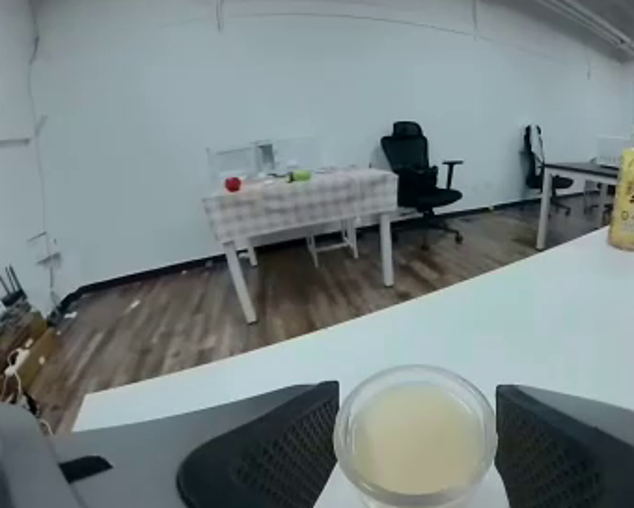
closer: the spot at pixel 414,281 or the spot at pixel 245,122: The spot at pixel 414,281.
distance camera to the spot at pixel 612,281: 0.2 m.
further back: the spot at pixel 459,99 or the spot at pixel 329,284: The spot at pixel 459,99.
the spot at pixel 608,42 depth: 2.1 m.
